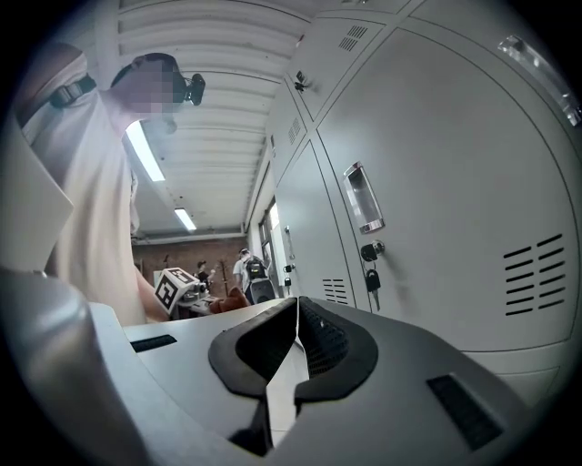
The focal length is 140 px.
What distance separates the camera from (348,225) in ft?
0.72

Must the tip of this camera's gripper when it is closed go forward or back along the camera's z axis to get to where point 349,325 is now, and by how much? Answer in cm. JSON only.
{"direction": "back", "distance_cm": 4.2}

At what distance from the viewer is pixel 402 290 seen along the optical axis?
138 mm

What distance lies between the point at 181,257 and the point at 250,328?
483.9 cm

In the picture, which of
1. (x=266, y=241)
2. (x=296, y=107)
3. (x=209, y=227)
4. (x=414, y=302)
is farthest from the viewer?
(x=209, y=227)

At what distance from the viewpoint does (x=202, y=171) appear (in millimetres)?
2029

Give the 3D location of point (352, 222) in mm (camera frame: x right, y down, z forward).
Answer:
(95, -14, 212)

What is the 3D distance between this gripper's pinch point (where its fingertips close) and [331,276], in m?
0.18

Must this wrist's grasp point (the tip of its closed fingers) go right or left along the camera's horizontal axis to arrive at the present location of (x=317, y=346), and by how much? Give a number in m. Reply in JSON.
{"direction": "right", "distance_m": 0.023}

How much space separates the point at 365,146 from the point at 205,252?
4560 mm

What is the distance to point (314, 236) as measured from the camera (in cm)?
31.4

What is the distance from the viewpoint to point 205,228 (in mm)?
3907

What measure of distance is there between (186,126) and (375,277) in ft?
7.46

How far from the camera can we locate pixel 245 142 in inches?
69.60

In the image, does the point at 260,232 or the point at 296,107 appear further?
the point at 260,232

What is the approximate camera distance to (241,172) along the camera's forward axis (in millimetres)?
2335

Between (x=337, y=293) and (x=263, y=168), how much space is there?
2330mm

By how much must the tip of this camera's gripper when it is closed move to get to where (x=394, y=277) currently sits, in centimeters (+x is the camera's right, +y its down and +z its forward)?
(13.6, 0.7, 4.3)

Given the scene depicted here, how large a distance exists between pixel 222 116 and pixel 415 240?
209.5cm

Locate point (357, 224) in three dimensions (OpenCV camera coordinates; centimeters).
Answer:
(10.0, -1.0, 20.2)

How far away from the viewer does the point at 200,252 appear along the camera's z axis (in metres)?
3.67

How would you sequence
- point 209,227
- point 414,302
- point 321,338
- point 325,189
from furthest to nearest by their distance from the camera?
point 209,227, point 325,189, point 414,302, point 321,338

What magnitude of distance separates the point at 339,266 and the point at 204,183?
2916 millimetres

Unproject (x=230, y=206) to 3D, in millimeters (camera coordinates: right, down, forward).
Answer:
(-1608, -629, 3283)

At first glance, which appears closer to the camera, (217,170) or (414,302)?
(414,302)

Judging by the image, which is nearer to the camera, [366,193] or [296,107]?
[366,193]

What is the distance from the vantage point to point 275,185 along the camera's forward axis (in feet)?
1.79
